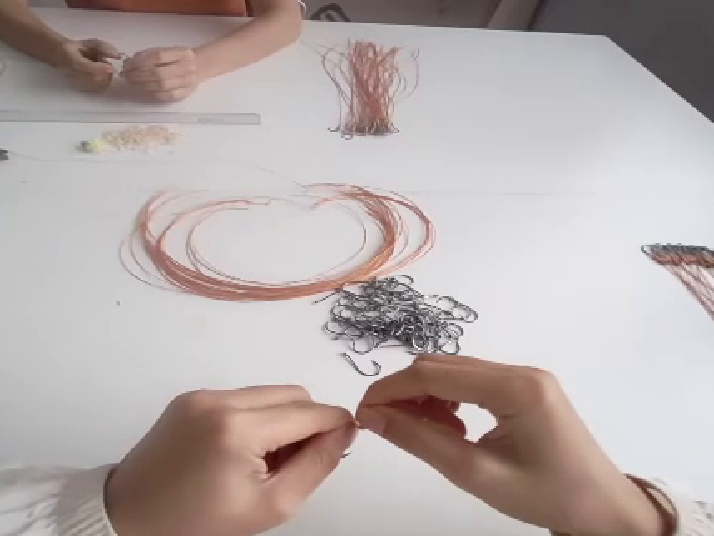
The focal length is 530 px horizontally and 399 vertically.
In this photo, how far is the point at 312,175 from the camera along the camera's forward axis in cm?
61.4

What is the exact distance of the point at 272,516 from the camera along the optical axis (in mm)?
195

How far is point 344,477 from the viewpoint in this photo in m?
0.324

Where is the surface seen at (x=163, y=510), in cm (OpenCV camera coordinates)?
(-7.3, 12.2, 18.4)

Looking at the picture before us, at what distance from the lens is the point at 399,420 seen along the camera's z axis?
232 millimetres

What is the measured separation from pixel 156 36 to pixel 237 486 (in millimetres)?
919

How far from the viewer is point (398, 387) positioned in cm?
23.2

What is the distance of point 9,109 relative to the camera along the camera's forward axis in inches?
24.13

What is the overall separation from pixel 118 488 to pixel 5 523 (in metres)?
0.043

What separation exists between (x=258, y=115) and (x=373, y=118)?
0.147 meters

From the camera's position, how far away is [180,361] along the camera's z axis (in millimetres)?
380

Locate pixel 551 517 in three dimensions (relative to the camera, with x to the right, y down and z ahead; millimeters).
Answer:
(77, 131, 203)

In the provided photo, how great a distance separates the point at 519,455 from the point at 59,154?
584mm

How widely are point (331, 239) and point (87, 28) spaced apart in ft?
2.369

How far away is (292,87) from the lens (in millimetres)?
737

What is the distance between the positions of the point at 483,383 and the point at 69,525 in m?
0.178

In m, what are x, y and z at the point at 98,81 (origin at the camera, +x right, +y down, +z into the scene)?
(-0.305, -0.290, 0.623)

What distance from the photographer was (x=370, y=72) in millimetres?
802
